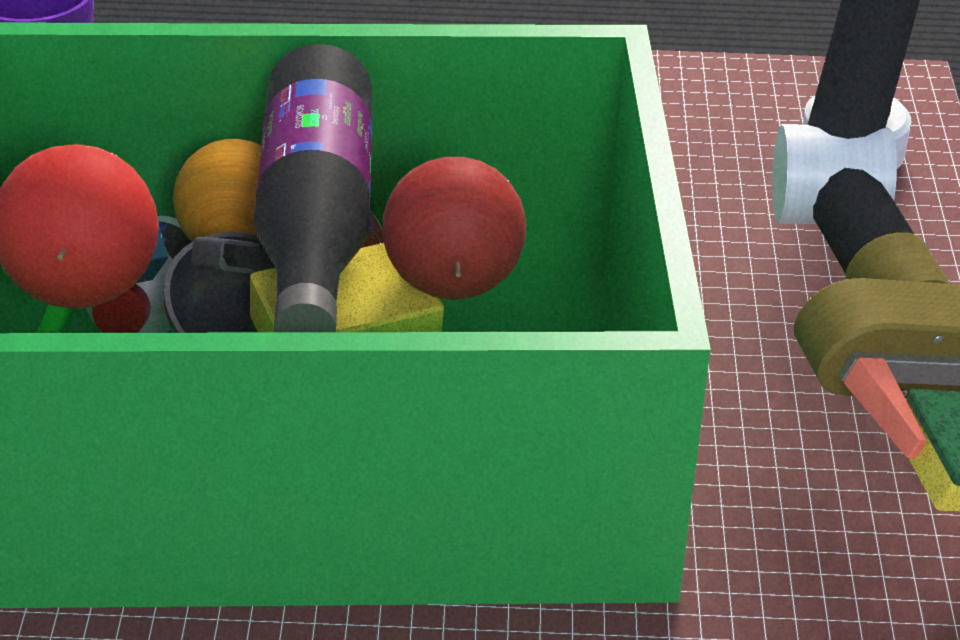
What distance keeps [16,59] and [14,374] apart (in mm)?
289

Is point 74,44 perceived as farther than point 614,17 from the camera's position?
No

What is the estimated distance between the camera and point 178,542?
1.00m

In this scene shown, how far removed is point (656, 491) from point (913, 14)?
31.8 centimetres

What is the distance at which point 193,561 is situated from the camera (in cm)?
100.9

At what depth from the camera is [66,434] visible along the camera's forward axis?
0.95m

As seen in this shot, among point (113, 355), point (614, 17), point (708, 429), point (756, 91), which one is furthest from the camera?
point (614, 17)

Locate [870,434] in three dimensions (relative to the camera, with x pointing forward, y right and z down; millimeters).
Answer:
(1148, 224, 66)

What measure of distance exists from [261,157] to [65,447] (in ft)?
0.66

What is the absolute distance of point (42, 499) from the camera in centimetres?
97.9

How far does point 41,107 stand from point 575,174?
321 millimetres

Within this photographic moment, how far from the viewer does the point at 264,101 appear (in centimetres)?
117.7

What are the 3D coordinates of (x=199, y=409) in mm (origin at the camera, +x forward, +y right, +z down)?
(947, -133, 42)

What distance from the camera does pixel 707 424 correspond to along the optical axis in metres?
1.15

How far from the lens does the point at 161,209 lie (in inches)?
48.13

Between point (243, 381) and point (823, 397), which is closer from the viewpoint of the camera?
point (243, 381)

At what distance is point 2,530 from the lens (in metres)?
0.99
